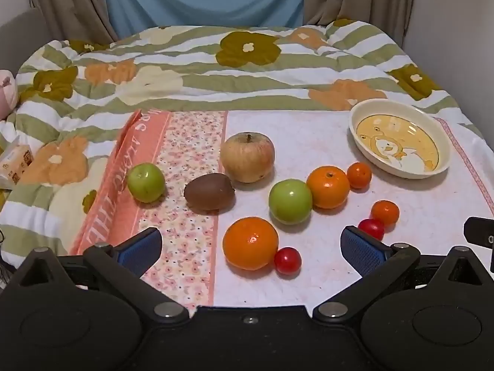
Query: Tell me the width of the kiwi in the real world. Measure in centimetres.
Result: I'd estimate 6.5 centimetres.
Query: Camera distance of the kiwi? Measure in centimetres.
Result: I'd say 34.7 centimetres.
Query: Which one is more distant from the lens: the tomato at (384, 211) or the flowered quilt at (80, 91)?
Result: The more distant is the flowered quilt.
